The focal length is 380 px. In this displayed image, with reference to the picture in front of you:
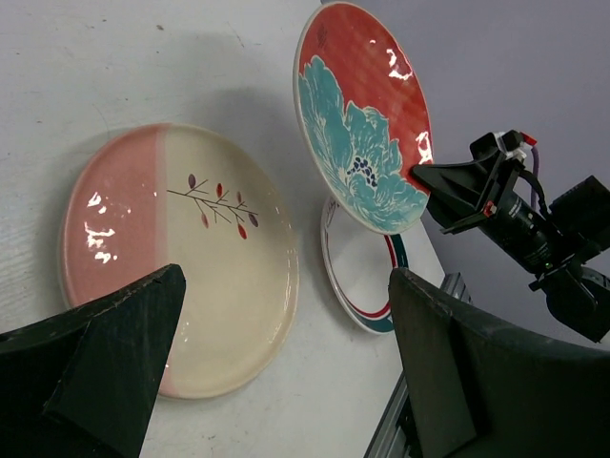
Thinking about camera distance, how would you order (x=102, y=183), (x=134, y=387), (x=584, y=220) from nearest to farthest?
(x=134, y=387)
(x=102, y=183)
(x=584, y=220)

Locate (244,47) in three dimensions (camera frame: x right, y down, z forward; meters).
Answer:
(-0.063, -0.219, 0.440)

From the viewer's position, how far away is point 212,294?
11.40 inches

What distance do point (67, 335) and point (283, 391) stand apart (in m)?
0.291

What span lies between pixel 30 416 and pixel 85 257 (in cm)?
17.7

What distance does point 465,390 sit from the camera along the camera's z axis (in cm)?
8.0

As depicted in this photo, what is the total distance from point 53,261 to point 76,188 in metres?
0.049

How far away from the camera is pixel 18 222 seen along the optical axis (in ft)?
0.730

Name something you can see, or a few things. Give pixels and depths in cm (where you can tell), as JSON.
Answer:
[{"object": "teal flower", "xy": [362, 124], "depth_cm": 36.0}, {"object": "pink-and-white plate", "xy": [176, 258]}]

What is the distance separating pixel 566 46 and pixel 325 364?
0.577m

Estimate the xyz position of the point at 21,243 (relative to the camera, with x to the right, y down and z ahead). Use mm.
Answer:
(-165, 7, 221)

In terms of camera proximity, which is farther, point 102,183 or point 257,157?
point 257,157

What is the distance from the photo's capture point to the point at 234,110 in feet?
1.303

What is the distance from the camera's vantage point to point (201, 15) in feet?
1.304

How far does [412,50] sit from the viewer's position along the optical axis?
2.137 feet

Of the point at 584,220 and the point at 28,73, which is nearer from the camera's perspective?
the point at 28,73

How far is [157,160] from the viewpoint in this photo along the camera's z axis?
0.922ft

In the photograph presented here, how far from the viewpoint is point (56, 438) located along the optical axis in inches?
2.97
